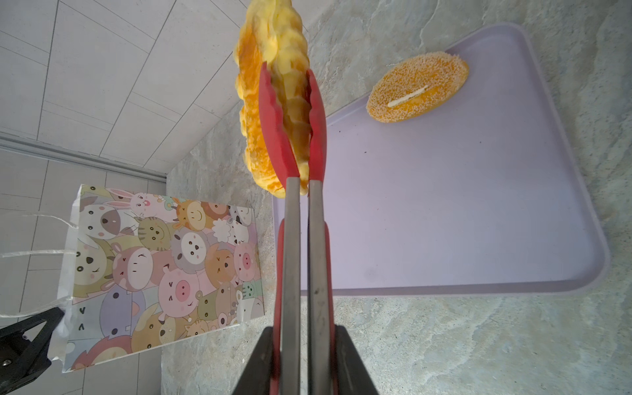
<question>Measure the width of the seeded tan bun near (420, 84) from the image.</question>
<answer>6.1 cm.</answer>
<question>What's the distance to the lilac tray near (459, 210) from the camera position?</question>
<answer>24.9 cm.</answer>
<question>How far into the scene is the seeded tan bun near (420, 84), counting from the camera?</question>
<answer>24.8 cm.</answer>
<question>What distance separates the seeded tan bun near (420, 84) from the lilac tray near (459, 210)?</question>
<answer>14.0 cm.</answer>
